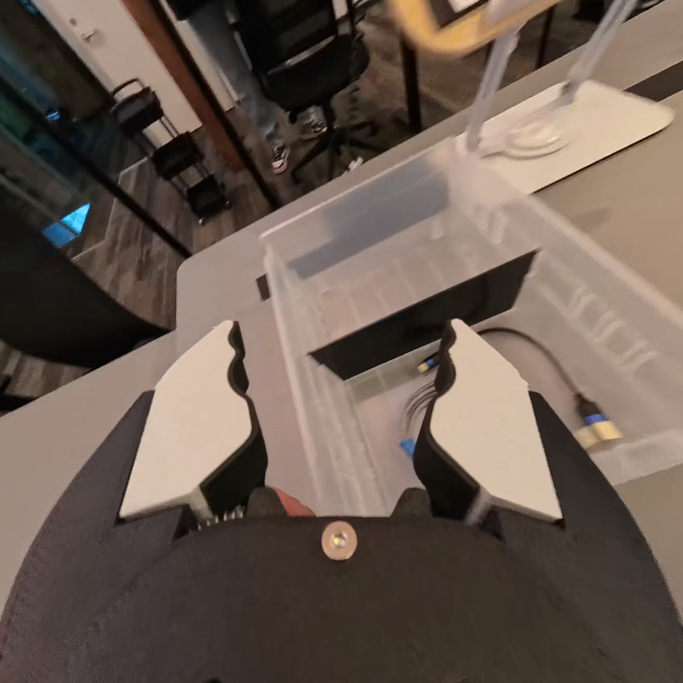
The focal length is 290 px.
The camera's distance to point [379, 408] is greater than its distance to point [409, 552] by 9.0 inches.
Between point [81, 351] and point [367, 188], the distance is 40.9 inches.
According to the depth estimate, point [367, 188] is 11.2 inches from the camera.
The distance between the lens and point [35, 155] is 108.8 inches.
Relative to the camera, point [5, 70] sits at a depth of 128.9 inches.
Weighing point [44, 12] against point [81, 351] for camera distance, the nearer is point [81, 351].
